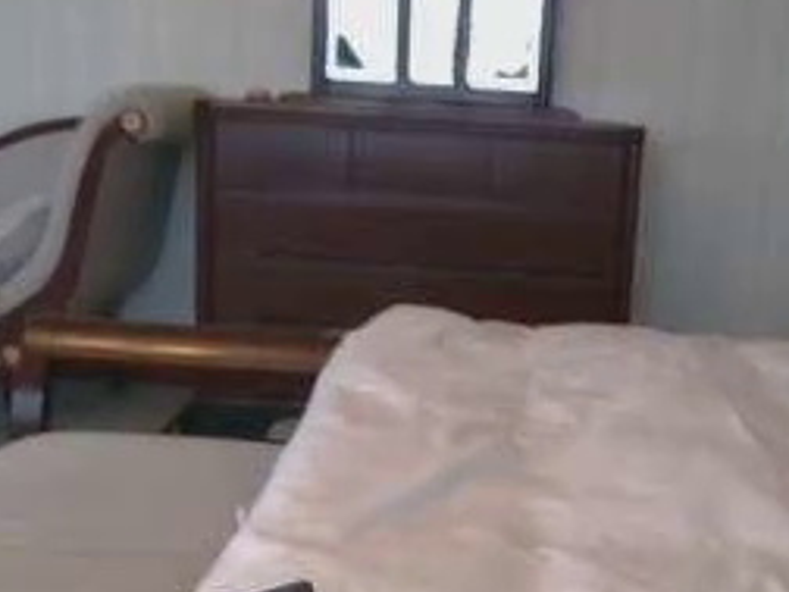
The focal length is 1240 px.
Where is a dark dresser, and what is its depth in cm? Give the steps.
Location: (349, 211)
Endpoints: (199, 209), (634, 221)
Apparent span = sqrt((634 - 199)**2 + (221 - 209)**2) = 435 px
Physical span ~ 113.4 cm
Depth = focal length * physical span / apparent span = 1240 * 113.4 / 435 = 323.3 cm
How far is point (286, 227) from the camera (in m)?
3.228
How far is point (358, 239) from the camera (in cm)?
323.9
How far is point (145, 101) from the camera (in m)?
2.958
